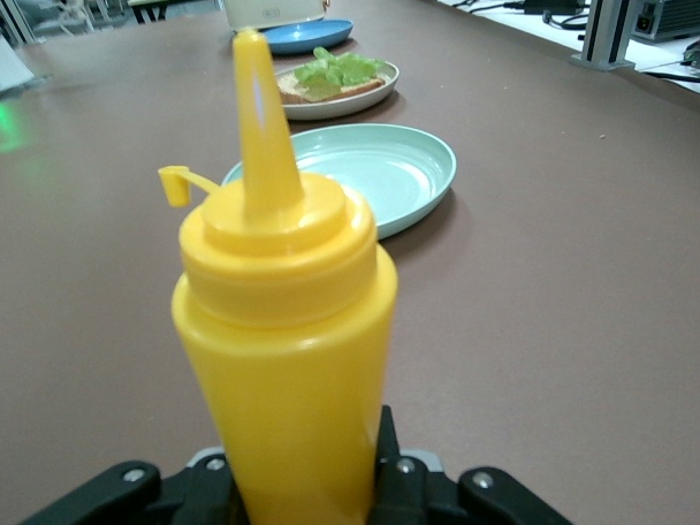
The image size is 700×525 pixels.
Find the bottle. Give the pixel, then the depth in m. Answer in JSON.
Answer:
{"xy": [284, 336], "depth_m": 0.076}

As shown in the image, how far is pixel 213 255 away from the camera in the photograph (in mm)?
74

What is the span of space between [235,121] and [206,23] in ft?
3.00

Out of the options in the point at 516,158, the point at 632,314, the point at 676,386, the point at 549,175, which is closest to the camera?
the point at 676,386

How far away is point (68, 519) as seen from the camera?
0.10 meters

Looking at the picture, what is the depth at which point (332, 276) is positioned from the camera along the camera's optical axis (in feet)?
0.24

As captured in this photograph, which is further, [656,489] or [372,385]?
[656,489]

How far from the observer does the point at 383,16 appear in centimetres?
104.4

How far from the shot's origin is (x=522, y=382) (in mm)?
223

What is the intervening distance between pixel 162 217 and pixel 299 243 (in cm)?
37.9

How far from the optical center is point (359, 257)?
0.250 ft

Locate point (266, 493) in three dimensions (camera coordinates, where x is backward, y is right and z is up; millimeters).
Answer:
(-102, -19, -54)

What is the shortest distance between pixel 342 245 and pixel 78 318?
306 mm

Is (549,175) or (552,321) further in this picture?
(549,175)

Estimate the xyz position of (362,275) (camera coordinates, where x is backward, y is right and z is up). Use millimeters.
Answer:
(-78, 2, -2)

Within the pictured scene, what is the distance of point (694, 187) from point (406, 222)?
0.23m

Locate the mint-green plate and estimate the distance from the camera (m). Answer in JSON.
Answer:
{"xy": [383, 164], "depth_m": 0.420}

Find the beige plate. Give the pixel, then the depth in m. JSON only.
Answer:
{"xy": [377, 98], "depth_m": 0.557}

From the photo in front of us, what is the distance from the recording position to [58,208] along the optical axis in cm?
45.6

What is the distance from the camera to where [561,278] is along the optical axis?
28.0cm
